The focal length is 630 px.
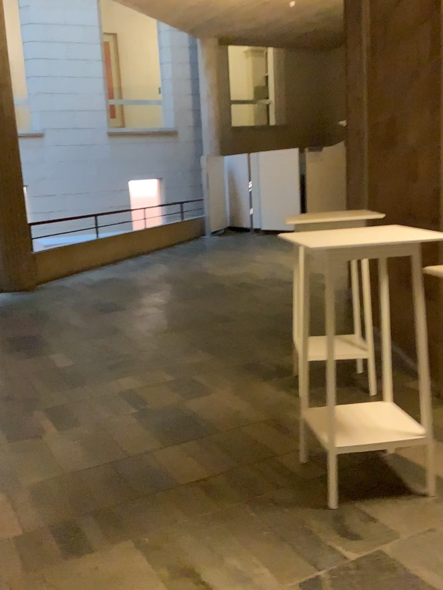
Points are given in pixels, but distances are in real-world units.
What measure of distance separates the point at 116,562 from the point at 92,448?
1.12 meters

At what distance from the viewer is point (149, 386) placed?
14.6ft

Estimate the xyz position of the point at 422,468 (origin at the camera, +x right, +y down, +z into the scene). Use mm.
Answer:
(935, 808, 2940)

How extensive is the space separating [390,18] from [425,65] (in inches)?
25.8

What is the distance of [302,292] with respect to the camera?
10.1 feet

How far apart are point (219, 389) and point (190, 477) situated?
1.23 meters

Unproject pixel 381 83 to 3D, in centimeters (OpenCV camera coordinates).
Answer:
(123, -163, 483)

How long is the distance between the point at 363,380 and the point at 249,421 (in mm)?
925

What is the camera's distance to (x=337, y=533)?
2.54 meters

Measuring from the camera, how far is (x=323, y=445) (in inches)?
110

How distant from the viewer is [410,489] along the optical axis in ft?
9.36

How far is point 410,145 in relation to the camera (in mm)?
4416

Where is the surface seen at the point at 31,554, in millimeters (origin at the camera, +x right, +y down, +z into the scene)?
(-770, 1049, 2542)

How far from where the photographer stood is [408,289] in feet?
16.3

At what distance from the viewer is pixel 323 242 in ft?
8.98

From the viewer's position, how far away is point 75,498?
2.96m

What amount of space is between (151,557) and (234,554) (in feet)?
1.06
